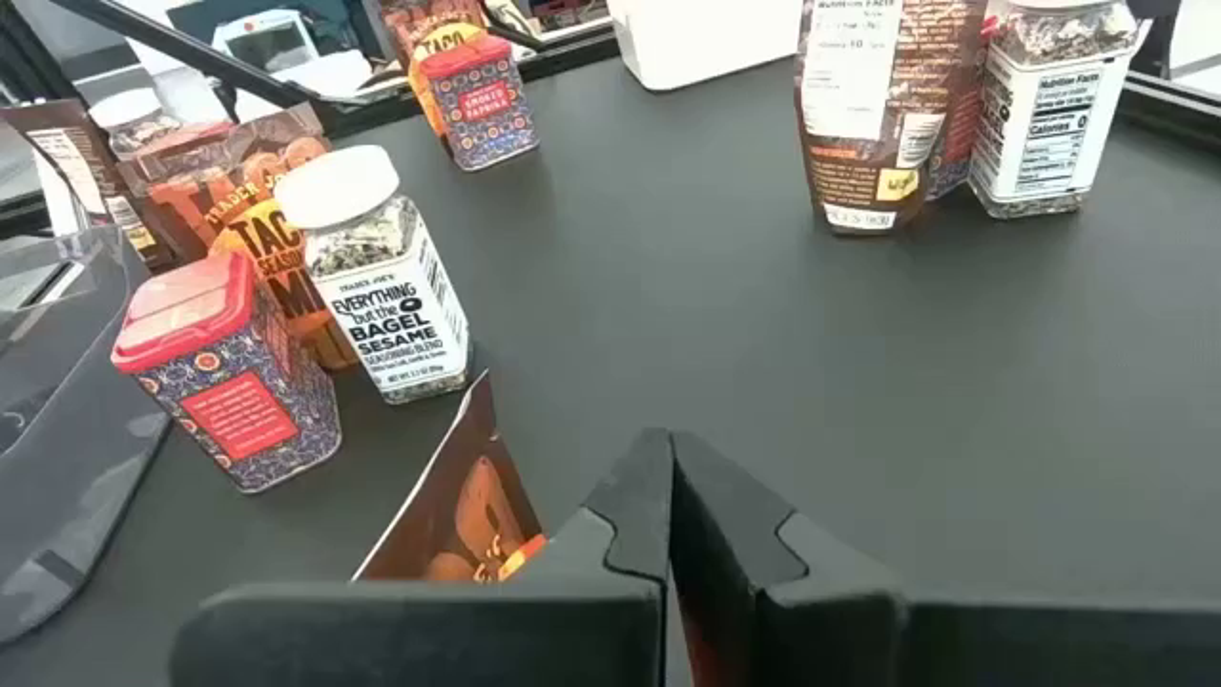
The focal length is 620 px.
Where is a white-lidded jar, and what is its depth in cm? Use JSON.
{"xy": [374, 266], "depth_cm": 24.1}
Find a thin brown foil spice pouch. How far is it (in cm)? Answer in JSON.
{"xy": [888, 50], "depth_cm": 27.7}
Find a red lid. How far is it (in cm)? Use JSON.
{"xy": [193, 304], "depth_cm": 23.2}
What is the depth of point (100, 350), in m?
0.275
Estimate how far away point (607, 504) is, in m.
0.075
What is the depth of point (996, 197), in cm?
29.3
